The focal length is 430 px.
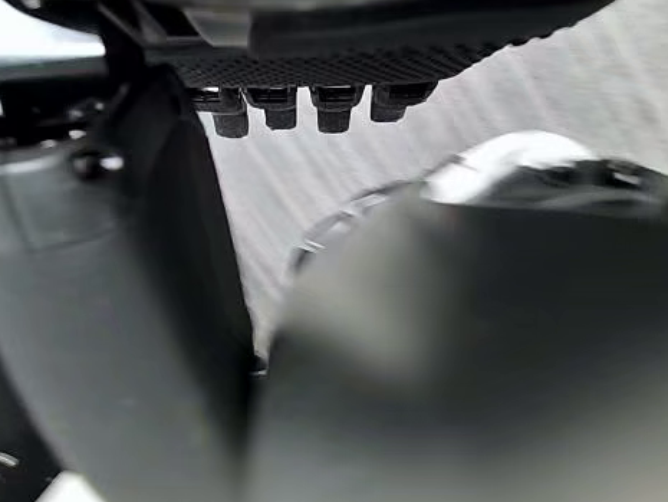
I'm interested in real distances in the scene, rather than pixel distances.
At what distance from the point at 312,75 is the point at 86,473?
0.07 m

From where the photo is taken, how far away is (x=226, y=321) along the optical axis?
0.06 m

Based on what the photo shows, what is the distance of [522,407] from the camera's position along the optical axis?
0.07 meters

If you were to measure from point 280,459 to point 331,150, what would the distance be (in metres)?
0.65

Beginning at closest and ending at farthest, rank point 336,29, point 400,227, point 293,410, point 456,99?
point 336,29
point 293,410
point 400,227
point 456,99

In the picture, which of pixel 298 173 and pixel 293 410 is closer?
pixel 293 410

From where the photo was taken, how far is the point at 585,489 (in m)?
0.06

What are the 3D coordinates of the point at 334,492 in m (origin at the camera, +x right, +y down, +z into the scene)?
(0.000, 0.035, 0.065)

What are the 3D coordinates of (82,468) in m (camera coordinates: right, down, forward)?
(-0.036, 0.031, 0.061)

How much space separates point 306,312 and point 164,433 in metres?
0.04

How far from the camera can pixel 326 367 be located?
0.08 m

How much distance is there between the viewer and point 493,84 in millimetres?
629

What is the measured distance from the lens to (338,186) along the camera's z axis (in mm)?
699

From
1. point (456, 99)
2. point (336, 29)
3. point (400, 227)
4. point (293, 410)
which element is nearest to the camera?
point (336, 29)

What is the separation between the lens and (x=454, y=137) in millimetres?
657

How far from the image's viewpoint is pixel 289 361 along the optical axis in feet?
0.26

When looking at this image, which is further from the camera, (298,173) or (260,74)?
(298,173)

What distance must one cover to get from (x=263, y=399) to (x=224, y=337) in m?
0.02

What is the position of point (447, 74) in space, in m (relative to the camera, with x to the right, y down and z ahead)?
(0.023, -0.035, 0.086)

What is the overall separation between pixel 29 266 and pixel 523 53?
701 mm

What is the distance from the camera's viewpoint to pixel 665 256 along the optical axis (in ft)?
0.26

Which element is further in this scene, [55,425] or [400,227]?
[400,227]
